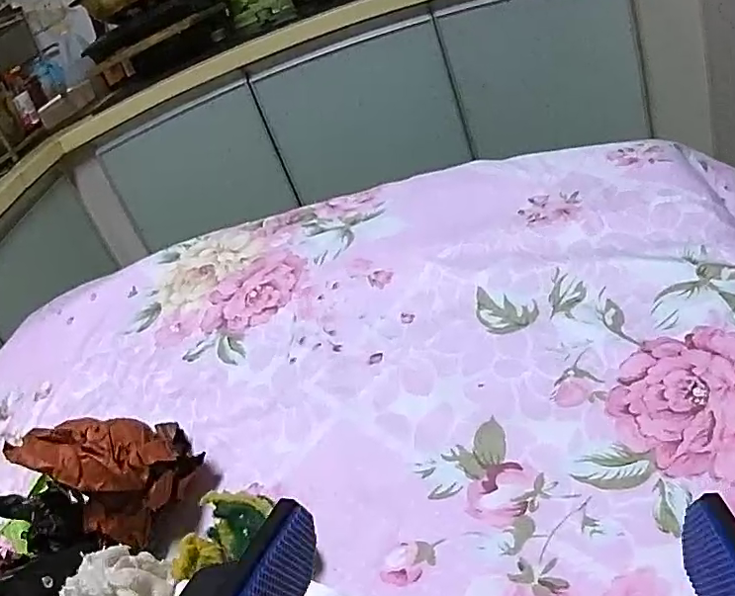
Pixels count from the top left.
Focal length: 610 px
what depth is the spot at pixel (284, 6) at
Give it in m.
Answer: Approx. 1.343 m
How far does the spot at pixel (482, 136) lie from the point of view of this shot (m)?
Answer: Approx. 1.169 m
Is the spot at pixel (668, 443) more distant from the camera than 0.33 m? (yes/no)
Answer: No
